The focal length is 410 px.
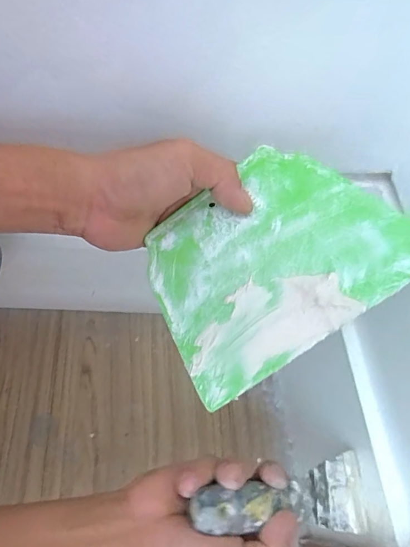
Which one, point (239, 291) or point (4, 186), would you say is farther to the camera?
point (239, 291)

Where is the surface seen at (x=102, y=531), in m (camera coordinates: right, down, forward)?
(-0.074, 0.174, 0.274)

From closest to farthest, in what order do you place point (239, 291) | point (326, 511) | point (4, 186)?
1. point (4, 186)
2. point (239, 291)
3. point (326, 511)

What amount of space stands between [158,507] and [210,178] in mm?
229

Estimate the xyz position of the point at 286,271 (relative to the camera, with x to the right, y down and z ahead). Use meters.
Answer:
(0.046, -0.003, 0.290)

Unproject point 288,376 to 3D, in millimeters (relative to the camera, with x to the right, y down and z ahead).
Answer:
(93, 130, 580)

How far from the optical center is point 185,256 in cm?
30.0

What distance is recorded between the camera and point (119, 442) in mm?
521

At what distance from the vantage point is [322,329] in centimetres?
27.9

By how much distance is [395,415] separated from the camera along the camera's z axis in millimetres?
419

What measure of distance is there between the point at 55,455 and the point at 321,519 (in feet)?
1.009

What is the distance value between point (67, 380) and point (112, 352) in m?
0.073

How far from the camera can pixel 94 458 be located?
1.654ft

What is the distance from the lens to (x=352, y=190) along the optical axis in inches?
11.65

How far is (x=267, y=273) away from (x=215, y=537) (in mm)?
176

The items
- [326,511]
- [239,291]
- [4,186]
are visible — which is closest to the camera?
[4,186]

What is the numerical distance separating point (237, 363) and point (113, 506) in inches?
5.36

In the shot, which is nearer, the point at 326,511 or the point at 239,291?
the point at 239,291

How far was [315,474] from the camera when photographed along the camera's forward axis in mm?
381

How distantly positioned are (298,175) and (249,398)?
0.350m

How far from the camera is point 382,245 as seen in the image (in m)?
0.287

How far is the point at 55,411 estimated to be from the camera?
518mm

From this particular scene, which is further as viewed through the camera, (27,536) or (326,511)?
(326,511)
